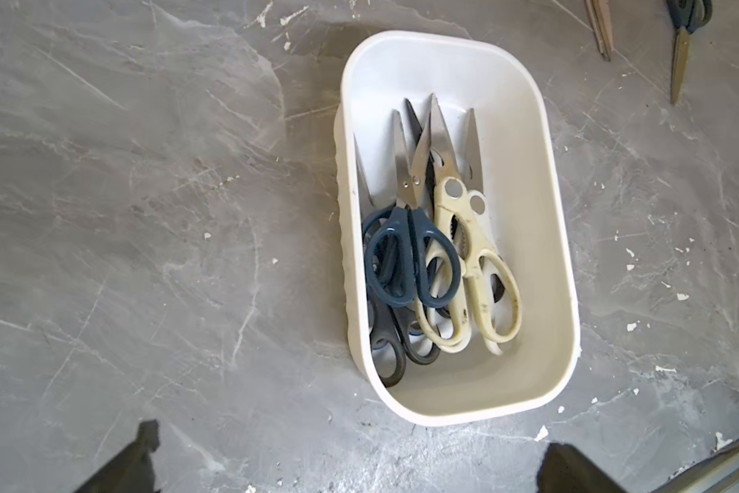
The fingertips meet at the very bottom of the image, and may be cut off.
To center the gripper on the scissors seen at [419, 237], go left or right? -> Right
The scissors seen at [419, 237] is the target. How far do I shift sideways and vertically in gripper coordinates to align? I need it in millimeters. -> 53 mm right; 41 mm down
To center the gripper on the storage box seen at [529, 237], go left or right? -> Right
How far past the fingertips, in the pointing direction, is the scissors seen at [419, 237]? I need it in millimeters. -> 193 mm
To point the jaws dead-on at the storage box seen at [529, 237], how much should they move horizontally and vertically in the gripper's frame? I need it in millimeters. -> 145 mm right; 55 mm down
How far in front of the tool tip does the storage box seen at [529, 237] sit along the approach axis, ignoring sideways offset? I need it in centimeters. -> 22.0 cm
